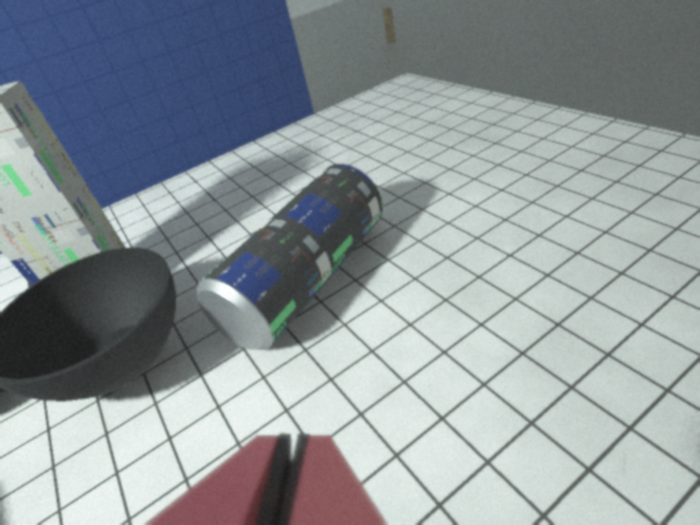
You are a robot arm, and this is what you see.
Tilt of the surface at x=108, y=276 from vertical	20 deg
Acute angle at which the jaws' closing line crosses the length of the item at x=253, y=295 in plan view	58 deg
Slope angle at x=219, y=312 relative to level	90 deg
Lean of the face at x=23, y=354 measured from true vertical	27 deg
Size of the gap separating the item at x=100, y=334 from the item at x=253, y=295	1.3 cm
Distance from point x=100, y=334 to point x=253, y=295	12.9 cm
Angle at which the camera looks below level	38 deg
